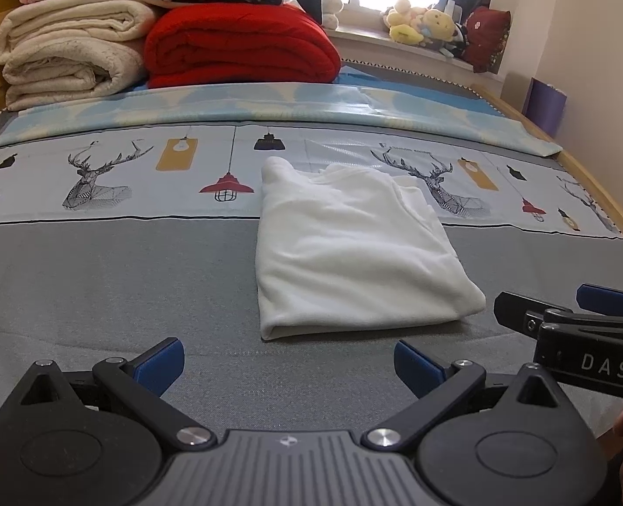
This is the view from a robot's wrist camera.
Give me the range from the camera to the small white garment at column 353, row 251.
Approximately 0.327 meters.
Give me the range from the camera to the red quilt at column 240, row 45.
Approximately 0.737 meters.
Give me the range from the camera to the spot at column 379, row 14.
Approximately 1.715 meters.
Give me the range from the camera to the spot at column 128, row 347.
Approximately 0.263 meters.
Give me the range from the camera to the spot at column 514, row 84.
Approximately 1.278 meters.
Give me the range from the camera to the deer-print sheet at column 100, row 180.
Approximately 0.450 meters.
